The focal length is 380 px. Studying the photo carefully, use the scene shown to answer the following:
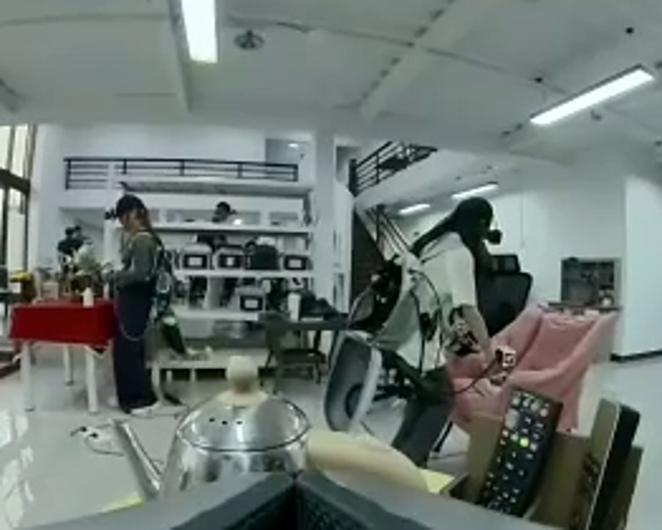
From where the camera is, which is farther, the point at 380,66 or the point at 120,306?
the point at 380,66

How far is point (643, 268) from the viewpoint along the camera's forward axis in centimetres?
411.3

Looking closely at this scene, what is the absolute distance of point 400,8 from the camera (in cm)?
243.7

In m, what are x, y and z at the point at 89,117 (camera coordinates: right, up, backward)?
(-2.543, 1.615, -3.487)

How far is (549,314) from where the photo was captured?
2.00 meters

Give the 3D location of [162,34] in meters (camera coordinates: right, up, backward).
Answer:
(-1.169, 1.672, -2.349)

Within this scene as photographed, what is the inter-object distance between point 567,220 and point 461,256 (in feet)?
13.00

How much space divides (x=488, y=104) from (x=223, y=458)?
14.533ft

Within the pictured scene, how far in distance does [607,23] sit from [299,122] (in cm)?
300.0

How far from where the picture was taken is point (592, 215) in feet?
14.31

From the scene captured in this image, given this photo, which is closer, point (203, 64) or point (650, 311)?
point (203, 64)

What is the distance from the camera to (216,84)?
3.53m

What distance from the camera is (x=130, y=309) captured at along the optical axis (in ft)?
7.77

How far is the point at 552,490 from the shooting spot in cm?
27.8

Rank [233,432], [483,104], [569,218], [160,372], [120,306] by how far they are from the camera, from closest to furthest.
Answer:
[233,432] → [120,306] → [160,372] → [483,104] → [569,218]

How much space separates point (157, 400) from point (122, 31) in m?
2.87

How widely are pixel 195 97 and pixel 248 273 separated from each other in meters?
2.03

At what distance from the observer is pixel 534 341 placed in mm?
1993

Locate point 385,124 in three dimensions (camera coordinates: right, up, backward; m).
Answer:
(0.634, 1.613, -4.262)

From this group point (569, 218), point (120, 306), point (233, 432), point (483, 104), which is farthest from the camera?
point (569, 218)

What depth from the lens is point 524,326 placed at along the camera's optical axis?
206.0cm

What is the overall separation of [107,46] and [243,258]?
223.8cm

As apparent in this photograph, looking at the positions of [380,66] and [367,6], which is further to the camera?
[380,66]
